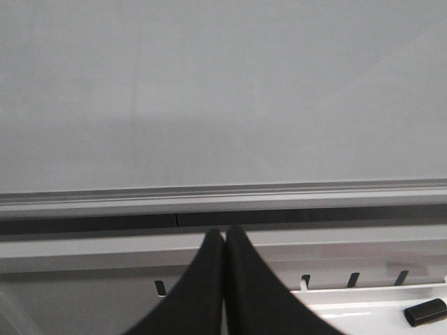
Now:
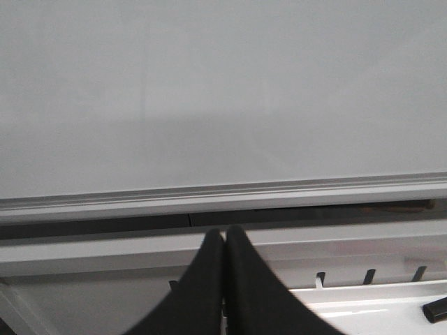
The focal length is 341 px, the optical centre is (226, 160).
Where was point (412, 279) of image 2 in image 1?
[394, 283]
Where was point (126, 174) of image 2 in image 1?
[115, 173]
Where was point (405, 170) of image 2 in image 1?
[390, 176]
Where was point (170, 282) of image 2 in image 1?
[156, 282]
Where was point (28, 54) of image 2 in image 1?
[20, 49]
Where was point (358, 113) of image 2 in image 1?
[346, 119]
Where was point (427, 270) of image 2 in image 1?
[409, 274]
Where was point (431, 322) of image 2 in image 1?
[412, 326]
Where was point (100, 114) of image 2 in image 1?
[91, 111]
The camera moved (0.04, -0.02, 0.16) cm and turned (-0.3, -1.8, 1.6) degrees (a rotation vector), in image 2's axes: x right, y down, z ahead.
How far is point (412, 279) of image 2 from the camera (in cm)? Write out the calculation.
In image 1: (394, 283)
Lens distortion: small
Without the rotation = (394, 283) rotated by (0.3, 1.8, -1.6) degrees = (411, 278)
Disparity in x = 411 − 412 = -1 px, too small to triangulate
Estimated depth ≈ 28.6 cm
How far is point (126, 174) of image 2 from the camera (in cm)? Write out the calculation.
In image 1: (115, 173)
Lens distortion: small
Without the rotation = (115, 173) rotated by (0.3, 1.8, -1.6) degrees = (127, 174)
Disparity in x = 127 − 126 = 1 px, too small to triangulate
Estimated depth ≈ 20.5 cm
